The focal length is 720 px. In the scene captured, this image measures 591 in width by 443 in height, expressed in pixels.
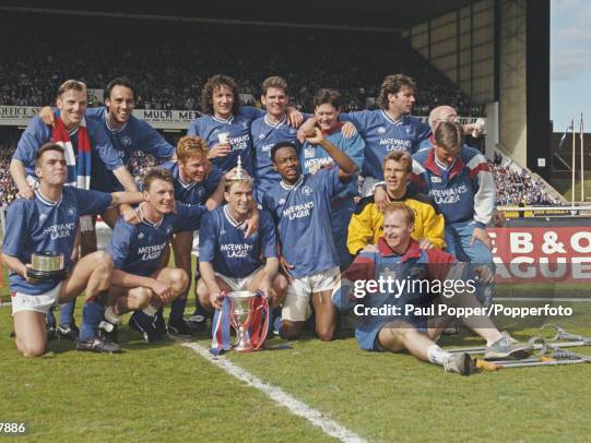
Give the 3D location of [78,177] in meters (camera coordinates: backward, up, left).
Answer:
(-6.17, 0.38, 1.87)

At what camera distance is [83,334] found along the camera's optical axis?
542 cm

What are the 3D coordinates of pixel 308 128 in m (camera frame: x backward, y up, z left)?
(-6.11, 0.79, -0.11)

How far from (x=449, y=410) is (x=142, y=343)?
9.41 ft

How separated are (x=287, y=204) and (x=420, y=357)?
178 centimetres

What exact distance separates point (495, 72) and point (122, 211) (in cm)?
3604

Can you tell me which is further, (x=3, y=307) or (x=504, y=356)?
(x=3, y=307)

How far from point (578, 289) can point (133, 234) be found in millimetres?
5882

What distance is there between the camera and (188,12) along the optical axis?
39.5m

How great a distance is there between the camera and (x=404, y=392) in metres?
4.11

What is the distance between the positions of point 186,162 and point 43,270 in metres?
1.47

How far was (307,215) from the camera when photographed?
5917 millimetres

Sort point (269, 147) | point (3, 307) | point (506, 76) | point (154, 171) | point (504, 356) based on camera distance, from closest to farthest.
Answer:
point (504, 356) < point (154, 171) < point (269, 147) < point (3, 307) < point (506, 76)

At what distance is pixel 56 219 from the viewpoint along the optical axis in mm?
5378

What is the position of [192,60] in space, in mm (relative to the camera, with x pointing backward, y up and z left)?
(-37928, 8488, 5411)

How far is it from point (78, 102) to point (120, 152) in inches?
31.1

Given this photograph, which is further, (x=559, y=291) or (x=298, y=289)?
(x=559, y=291)

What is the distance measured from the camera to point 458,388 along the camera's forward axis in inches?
165

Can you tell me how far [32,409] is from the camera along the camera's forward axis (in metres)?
3.85

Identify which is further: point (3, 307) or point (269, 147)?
point (3, 307)

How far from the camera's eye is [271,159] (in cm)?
637

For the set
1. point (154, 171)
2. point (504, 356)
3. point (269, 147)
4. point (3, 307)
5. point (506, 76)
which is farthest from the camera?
point (506, 76)

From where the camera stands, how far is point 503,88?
38703mm
